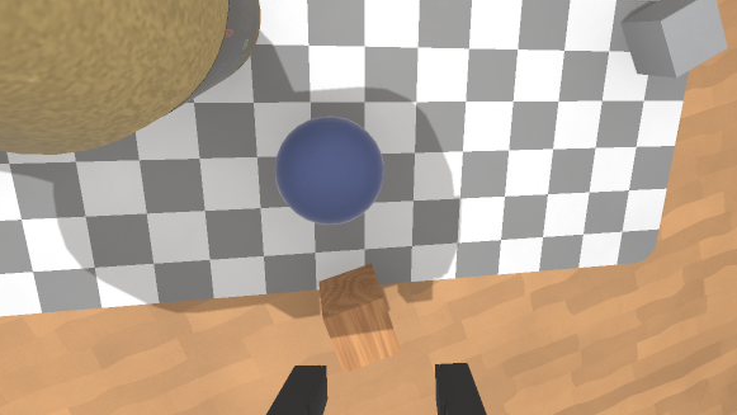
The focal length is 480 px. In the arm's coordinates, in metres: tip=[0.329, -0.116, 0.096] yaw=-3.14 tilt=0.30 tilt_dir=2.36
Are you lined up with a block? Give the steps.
Block: at (357, 319)
Where the gripper would land: (370, 339)
Error right in the picture: about -0.005 m
Error up in the picture: about 0.010 m
Picture right, in the arm's axes = (cos(yaw), sin(yaw)) = (cos(-3.14), sin(-3.14)) = (-1.000, -0.002)
Picture up, in the arm's axes = (-sin(yaw), cos(yaw)) = (0.002, -1.000)
Move = error right * picture right + error up * picture up = -0.005 * (-1.000, -0.002) + 0.010 * (0.002, -1.000) = (0.005, -0.010) m
Target = tip + move = (0.329, -0.116) + (0.005, -0.010) = (0.334, -0.126) m
Distance to move = sqrt(0.005^2 + (-0.010)^2) = 0.011 m
Lined up (within 0.02 m)? 0.011 < 0.02, so yes
